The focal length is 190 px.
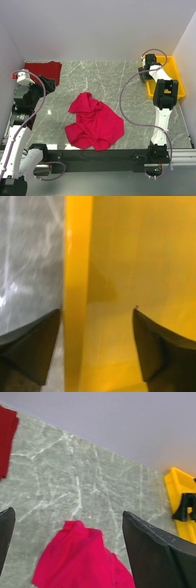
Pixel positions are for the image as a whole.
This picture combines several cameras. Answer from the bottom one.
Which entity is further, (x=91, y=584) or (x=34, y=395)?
(x=34, y=395)

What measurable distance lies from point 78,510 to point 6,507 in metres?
0.188

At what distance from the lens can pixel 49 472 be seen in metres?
0.503

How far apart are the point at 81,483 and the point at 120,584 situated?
0.949 feet

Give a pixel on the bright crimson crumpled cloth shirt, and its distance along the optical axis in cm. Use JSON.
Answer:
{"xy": [85, 572], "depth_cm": 37.0}

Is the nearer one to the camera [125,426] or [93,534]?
[93,534]

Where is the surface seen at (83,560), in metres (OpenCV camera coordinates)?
(-0.031, 0.142, 0.376)

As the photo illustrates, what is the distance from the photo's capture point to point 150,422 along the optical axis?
2.090ft

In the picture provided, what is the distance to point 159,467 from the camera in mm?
852

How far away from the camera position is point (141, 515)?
2.153 ft

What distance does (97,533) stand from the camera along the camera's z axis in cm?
41.3

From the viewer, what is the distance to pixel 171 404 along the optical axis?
0.584 meters

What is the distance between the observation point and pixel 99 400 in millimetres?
546

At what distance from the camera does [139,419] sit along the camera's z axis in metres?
0.619

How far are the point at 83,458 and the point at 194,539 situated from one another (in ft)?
1.551

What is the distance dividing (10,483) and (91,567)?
0.859 ft

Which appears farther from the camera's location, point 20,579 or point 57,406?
point 57,406

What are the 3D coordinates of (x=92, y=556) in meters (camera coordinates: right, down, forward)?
(-0.011, 0.135, 0.378)
